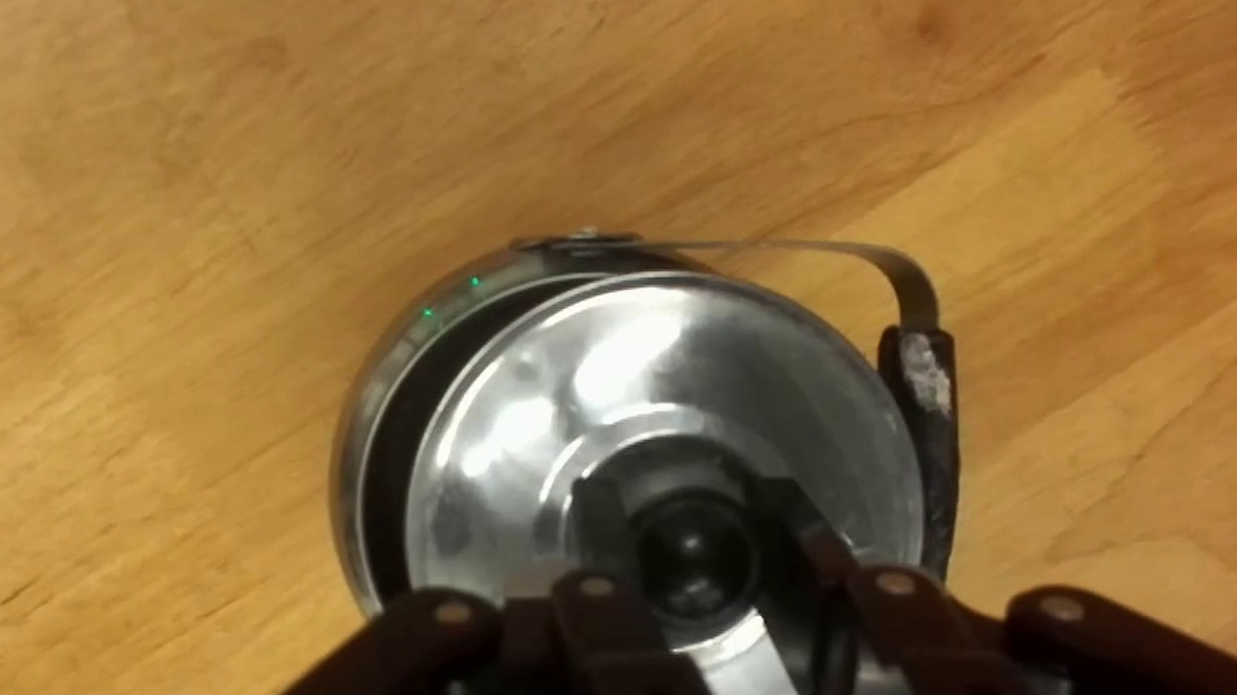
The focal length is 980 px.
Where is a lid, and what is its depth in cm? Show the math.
Position in the image: (666, 358)
Edge pixels: (419, 450), (895, 407)
Apparent span = sqrt((895 - 419)**2 + (450 - 407)**2) = 478 px
True span ~ 8.7 cm
Depth = focal length * true span / apparent span = 980 * 8.7 / 478 = 17.8 cm
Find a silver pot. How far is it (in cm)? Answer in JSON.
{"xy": [590, 358], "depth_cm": 17.5}
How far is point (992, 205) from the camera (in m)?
0.266
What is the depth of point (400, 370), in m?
0.186
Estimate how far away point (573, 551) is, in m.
0.160
